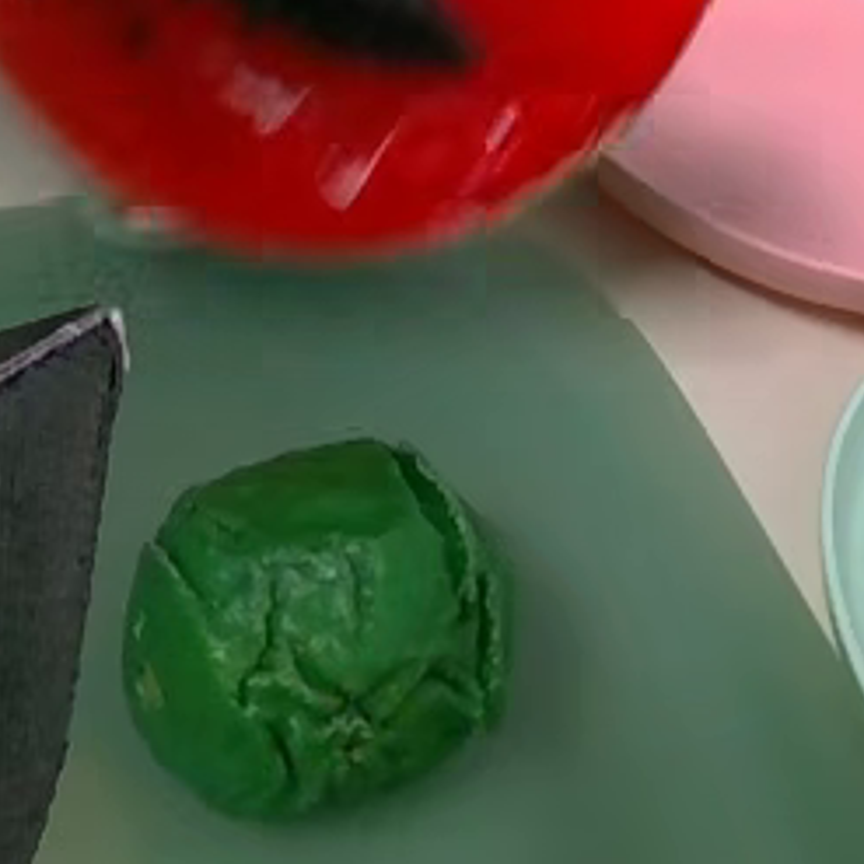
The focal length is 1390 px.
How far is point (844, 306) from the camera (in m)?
0.331
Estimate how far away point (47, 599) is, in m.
0.084
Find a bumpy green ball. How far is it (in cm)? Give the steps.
Location: (320, 603)
Opposite edges: (129, 689), (506, 572)
Apparent size = √((506 − 129)² + (689 − 572)²) = 395 px
Physical size ≈ 5.8 cm
Depth = focal length × physical size / apparent size = 1390 × 5.8 / 395 = 20.4 cm
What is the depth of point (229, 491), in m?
0.211
